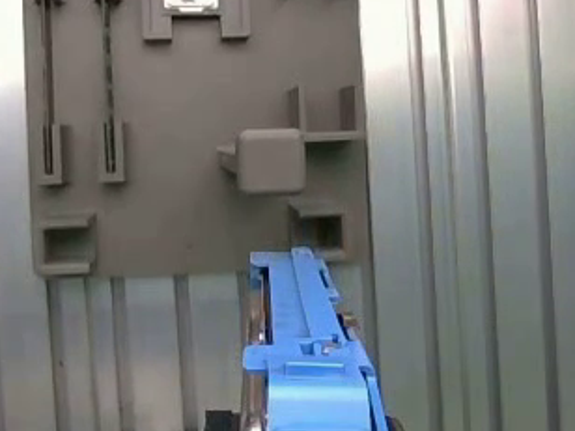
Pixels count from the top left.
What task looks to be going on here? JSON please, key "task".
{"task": "a robot tool is being moved at or near a fixture plate, possibly to pick or place a part"}

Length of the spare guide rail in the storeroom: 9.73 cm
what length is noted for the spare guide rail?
The spare guide rail is noted as 9.73 cm long.

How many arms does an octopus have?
An octopus has eight arms.

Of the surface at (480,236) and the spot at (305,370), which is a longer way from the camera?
surface at (480,236)

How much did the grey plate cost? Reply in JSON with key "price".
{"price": "can't tell from the photo"}

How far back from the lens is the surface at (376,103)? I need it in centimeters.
47.4

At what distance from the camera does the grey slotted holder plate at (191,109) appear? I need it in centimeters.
44.9

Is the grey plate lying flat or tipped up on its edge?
It's lying flat on the ribbed surface.

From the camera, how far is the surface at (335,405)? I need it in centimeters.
11.6

